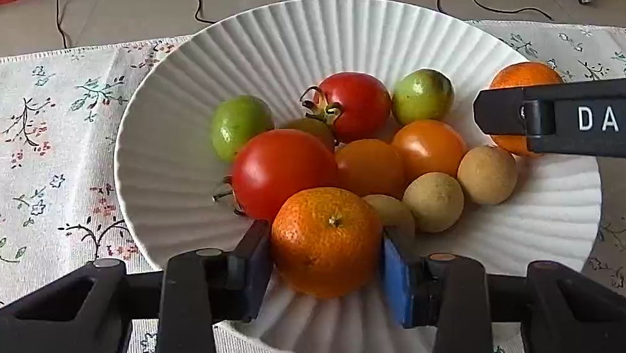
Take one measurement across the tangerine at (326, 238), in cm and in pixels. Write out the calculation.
Actual span ≈ 3.5 cm
Opposite edges: (326, 186), (326, 299)
Span in the image = 299 - 186 = 113 px
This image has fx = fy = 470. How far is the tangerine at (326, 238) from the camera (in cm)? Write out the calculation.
Depth = focal length · actual span / span in the image = 470 · 3.5 / 113 = 14.6 cm
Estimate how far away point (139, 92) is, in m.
0.199
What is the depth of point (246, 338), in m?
0.124
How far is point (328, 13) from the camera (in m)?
0.263
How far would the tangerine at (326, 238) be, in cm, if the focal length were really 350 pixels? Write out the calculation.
Depth = focal length · actual span / span in the image = 350 · 3.5 / 113 = 10.8 cm
